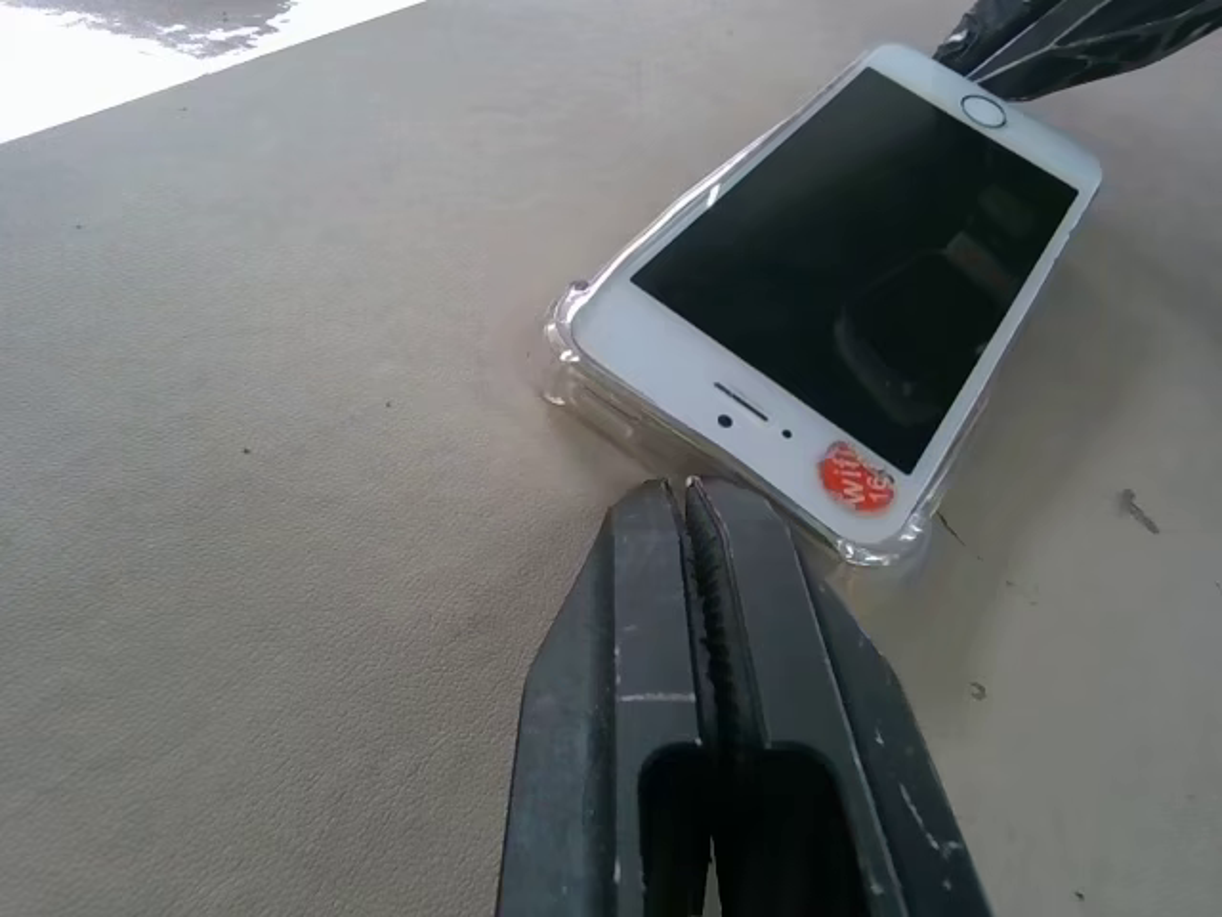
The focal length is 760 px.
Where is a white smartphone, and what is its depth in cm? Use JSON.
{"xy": [825, 316], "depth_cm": 12.1}
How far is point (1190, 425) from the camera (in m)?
0.142
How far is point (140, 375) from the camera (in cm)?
9.9
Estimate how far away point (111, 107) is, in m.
0.124
